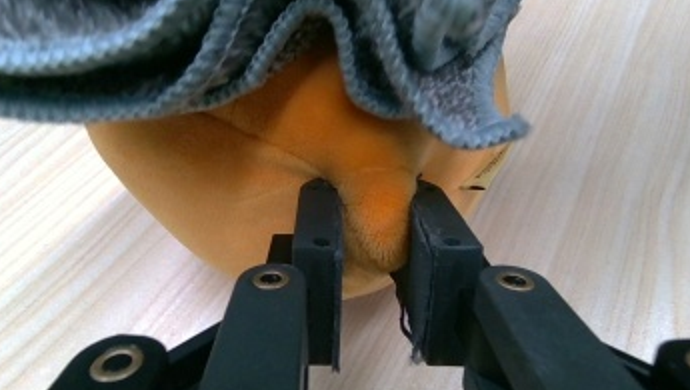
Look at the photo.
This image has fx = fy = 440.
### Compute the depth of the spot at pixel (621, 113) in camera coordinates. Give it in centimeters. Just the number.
21.3

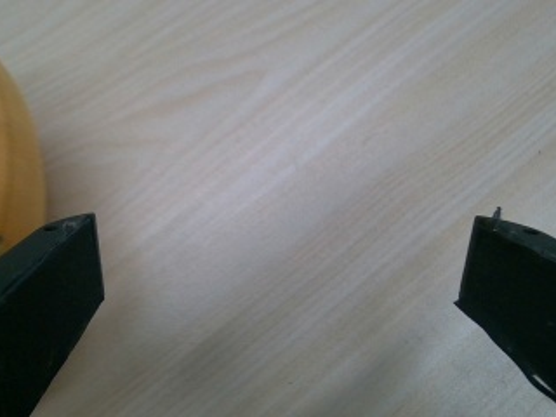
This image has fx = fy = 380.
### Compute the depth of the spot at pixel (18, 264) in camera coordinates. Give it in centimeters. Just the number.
6.1

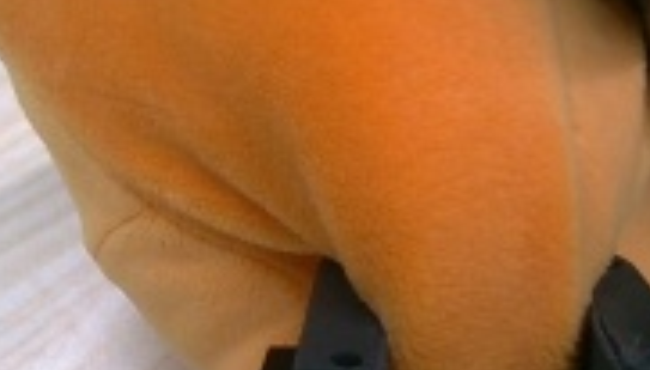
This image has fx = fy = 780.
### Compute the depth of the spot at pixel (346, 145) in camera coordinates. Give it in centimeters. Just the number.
7.8

